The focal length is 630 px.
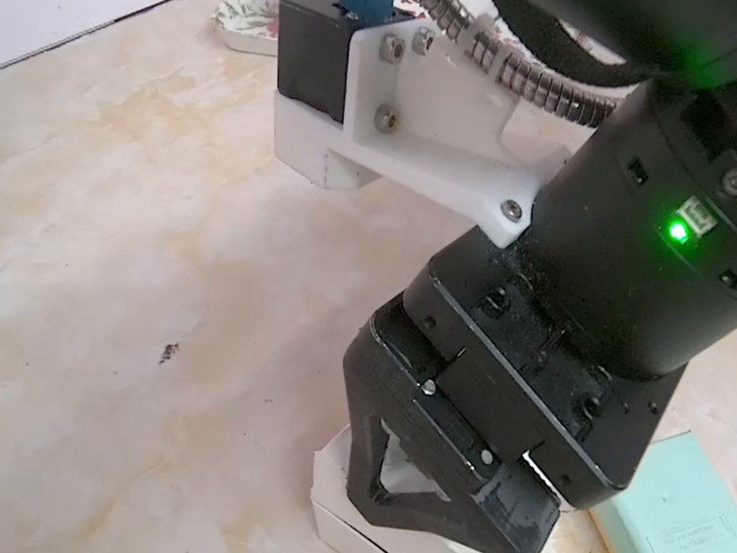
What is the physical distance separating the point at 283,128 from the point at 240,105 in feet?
0.959

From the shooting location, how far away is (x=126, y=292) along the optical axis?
353 millimetres

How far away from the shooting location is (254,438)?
29.0cm

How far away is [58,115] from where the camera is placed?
0.465m

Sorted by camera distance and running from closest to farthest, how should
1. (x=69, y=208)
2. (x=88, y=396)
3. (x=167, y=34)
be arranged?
(x=88, y=396) → (x=69, y=208) → (x=167, y=34)

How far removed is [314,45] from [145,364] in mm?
198

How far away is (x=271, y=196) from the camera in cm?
40.6

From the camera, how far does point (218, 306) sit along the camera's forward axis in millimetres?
345

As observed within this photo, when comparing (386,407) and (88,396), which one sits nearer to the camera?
(386,407)

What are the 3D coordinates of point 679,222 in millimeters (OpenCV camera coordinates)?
(63, -10, 121)

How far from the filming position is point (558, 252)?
0.474ft

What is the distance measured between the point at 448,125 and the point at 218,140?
0.302 meters

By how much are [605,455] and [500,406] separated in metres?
0.026

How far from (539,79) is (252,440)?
0.664 feet

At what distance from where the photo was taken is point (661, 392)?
15.2 cm

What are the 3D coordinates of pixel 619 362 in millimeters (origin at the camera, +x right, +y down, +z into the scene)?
(62, 20, 146)

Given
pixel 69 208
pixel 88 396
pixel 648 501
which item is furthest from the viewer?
pixel 69 208

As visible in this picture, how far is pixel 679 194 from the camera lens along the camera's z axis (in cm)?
11.9

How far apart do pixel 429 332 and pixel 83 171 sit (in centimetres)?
34.4

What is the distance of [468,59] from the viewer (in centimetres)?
16.2

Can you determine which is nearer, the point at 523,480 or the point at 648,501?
the point at 523,480

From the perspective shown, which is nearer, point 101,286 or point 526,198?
point 526,198

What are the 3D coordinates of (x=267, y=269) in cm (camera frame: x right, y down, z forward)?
(-5.4, -0.2, 36.3)
